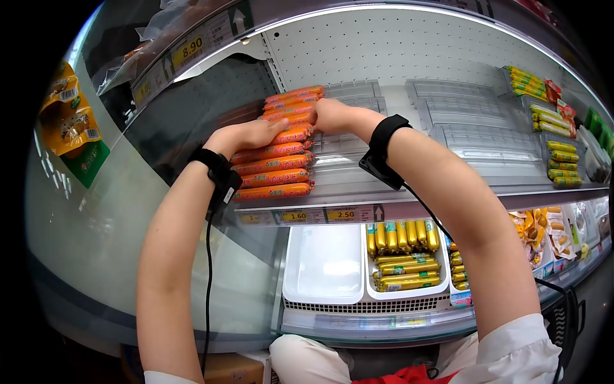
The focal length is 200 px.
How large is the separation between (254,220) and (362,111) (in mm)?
274

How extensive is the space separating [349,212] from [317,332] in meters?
0.369

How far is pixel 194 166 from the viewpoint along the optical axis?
19.1 cm

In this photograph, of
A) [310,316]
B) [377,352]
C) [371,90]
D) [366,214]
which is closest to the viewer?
[366,214]

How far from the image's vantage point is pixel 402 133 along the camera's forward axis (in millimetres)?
195

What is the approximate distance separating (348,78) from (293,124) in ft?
0.995

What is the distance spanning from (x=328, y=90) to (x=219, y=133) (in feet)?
1.201

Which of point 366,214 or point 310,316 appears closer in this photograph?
point 366,214

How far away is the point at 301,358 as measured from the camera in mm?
327

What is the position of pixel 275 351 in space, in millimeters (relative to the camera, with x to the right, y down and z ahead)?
(-111, 327, 345)

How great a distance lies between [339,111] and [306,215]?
0.577ft

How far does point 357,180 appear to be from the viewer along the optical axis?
32.3cm

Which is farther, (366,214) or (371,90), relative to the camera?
(371,90)

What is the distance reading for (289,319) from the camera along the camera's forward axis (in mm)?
507

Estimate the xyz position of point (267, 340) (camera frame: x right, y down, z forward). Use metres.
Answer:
(-0.148, 0.345, 0.403)

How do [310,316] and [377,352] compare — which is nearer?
[310,316]

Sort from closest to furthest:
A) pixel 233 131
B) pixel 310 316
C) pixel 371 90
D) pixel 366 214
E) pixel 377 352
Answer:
pixel 233 131, pixel 366 214, pixel 371 90, pixel 310 316, pixel 377 352

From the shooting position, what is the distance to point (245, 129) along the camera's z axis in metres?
0.254

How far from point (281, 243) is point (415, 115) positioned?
54.5cm

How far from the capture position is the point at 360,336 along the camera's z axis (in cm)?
43.0

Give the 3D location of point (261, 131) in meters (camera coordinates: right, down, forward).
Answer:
(-0.100, -0.118, 0.284)

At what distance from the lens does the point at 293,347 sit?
13.63 inches

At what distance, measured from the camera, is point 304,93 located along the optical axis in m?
0.440
